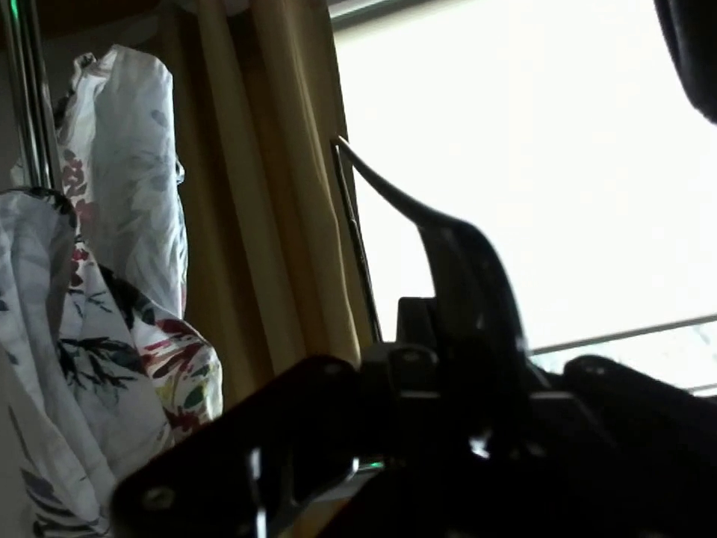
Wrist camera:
1. Would the white floral-print cloth at (94, 359) be more than 20 centimetres from the camera in this shot?
Yes
